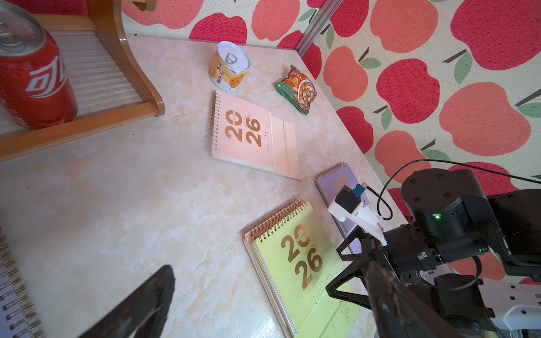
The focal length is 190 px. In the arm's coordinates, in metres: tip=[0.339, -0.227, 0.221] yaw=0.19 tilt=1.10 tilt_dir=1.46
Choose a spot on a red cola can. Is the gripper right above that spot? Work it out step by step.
Red cola can: pixel (44, 106)
Where the gripper would land: (187, 282)
Offset right in the image: about -0.186 m
Offset up in the image: about 0.149 m
Image right, in the arm's axes = (cos(yaw), sin(yaw)) = (cos(0.19), sin(0.19)) = (0.982, 0.189)
Image up, in the arm's axes = (-sin(yaw), cos(yaw)) = (-0.189, 0.982)
Move = offset right * image right + offset up * image up = -0.186 * (0.982, 0.189) + 0.149 * (-0.189, 0.982) = (-0.211, 0.111) m
Target = tip + move = (0.339, -0.227) + (-0.211, 0.111) = (0.128, -0.116) m
Length of the move = sqrt((-0.211)^2 + 0.111^2) = 0.238 m
Lined up (within 0.02 m)? 0.238 >= 0.02, so no
